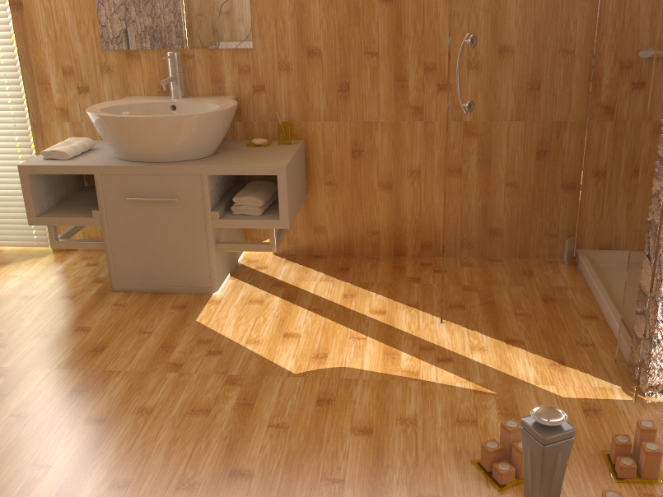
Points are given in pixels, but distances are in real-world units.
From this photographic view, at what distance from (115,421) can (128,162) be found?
1.21 metres

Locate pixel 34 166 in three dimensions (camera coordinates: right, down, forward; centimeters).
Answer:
(-124, -34, 306)

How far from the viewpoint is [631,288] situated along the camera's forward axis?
2342 mm

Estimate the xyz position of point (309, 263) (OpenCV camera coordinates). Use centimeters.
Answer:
(-11, 7, 348)

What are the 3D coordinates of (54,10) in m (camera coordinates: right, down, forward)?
(-1.25, -1.07, 3.32)

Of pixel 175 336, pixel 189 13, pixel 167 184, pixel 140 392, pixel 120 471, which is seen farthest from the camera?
pixel 189 13

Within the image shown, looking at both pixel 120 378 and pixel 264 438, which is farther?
pixel 120 378

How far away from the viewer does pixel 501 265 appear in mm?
2980

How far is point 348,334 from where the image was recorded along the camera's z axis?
278 centimetres

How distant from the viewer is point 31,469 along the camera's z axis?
2.06 m

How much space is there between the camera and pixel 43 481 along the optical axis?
2007 millimetres

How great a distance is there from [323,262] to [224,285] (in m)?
0.51

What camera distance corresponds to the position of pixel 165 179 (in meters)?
3.01

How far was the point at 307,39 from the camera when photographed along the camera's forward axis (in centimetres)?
324

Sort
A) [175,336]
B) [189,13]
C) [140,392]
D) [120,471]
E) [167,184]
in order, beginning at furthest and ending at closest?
[189,13] > [167,184] > [175,336] > [140,392] > [120,471]

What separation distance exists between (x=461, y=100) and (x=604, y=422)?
1.16 metres

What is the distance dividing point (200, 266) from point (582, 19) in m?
1.88

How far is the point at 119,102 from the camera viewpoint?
3.27 metres

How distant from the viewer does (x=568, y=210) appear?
10.7ft

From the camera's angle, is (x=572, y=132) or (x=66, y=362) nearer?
(x=66, y=362)

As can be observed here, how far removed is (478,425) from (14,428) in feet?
4.67

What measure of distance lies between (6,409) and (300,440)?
98 centimetres

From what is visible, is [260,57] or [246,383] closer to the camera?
[246,383]
